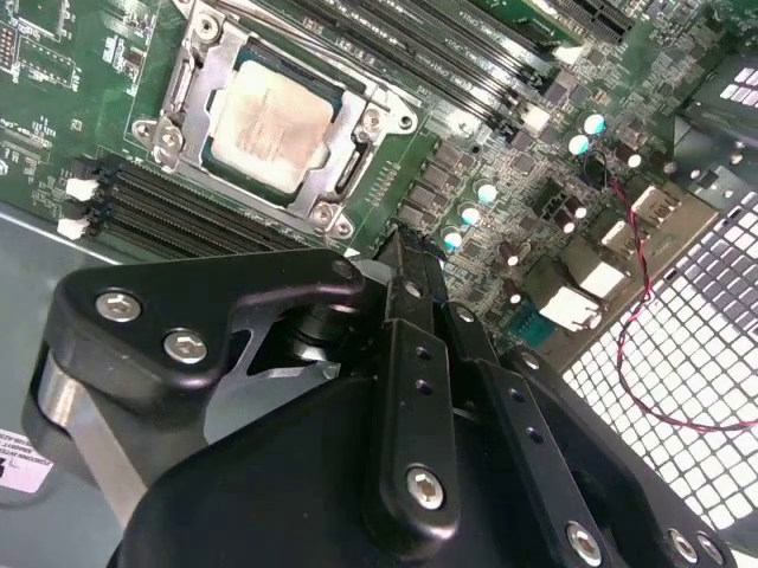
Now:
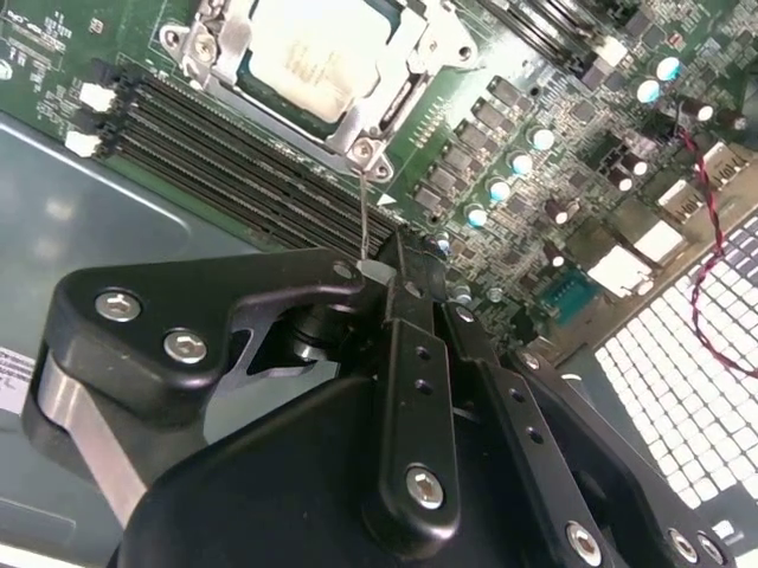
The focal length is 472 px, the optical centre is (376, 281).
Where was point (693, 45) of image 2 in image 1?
[617, 99]
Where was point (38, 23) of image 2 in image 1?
[27, 126]
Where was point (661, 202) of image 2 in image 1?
[604, 242]
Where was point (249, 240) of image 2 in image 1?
hidden
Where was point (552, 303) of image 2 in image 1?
[517, 334]
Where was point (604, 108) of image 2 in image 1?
[543, 159]
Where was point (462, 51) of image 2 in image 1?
[403, 120]
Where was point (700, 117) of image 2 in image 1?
[630, 165]
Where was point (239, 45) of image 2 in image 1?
[201, 133]
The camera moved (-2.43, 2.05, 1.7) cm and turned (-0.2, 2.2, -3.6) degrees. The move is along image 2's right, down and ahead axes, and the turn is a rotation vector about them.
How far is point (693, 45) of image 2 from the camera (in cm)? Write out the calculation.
In image 1: (617, 99)
Lens distortion: small
Without the rotation = (617, 99) rotated by (0.2, -2.2, 3.6) degrees = (606, 115)
Disparity in x = 606 - 693 = -87 px
Pixels from centre = 606 - 376 = 230 px
Depth = (focal length × move right - pixels from centre × move ahead) / disparity = (472 × (-2.43) - 230 × 1.7) / (-87) = (-1146.96 - 391) / (-87) = -1537.96 / (-87) = 17.7 cm
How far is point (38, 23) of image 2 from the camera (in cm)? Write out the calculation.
In image 1: (27, 126)
Lens distortion: small
Without the rotation = (27, 126) rotated by (0.2, -2.2, 3.6) degrees = (9, 97)
Disparity in y = 97 - 23 = 74 px
Pixels from centre = 97 - 281 = -184 px
Depth = (focal length × move down - pixels from centre × move ahead) / disparity = (472 × 2.05 - (-184) × 1.7) / 74 = (967.6 - (-312.8)) / 74 = 1280.4 / 74 = 17.3 cm
